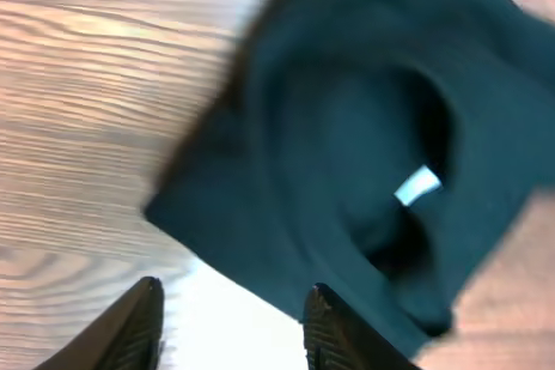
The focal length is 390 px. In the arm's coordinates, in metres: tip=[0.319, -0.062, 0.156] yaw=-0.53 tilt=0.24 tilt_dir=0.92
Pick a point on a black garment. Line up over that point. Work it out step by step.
Black garment: pixel (404, 76)
Going straight down, the gripper lands at: (228, 169)
Offset right in the picture ~ 0.101 m
Offset up in the picture ~ 0.056 m
Picture right, in the arm's axes = (cos(yaw), sin(yaw)) = (cos(-0.53), sin(-0.53)) = (0.863, -0.506)
Picture up, in the arm's axes = (-sin(yaw), cos(yaw)) = (0.506, 0.863)
Move = offset right * picture right + offset up * picture up = 0.101 * (0.863, -0.506) + 0.056 * (0.506, 0.863) = (0.115, -0.003) m
Goal = tip + move = (0.319, -0.062) + (0.115, -0.003) = (0.434, -0.065) m
Distance to move = sqrt(0.115**2 + (-0.003)**2) = 0.115 m
Lined up before the move (within 0.02 m)? 0.115 >= 0.02, so no
